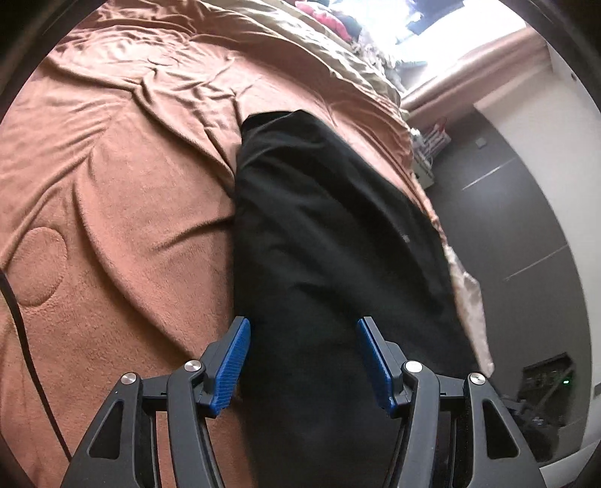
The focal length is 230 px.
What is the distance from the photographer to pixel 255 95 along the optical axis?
0.295 m

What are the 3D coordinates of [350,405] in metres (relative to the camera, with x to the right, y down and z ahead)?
(0.027, 0.080, 0.107)

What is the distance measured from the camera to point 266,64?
397 mm

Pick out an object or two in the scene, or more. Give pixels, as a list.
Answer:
- long black garment (319, 225)

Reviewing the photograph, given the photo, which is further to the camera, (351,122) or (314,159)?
(351,122)

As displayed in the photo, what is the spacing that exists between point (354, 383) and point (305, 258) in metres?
0.079

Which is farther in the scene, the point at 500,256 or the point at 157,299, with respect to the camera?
the point at 500,256

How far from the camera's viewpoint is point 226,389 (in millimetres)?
73

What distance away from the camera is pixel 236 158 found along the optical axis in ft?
0.668

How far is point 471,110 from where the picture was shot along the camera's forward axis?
1.179 meters

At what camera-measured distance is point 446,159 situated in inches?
55.66

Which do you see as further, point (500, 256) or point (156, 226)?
point (500, 256)

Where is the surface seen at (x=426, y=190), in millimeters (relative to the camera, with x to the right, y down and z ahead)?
(950, -527, 1531)

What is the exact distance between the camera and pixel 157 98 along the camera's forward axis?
168 mm

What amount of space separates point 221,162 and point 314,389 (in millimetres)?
190

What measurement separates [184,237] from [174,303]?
0.047 metres

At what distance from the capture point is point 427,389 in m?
0.060

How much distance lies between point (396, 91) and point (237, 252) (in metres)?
1.118
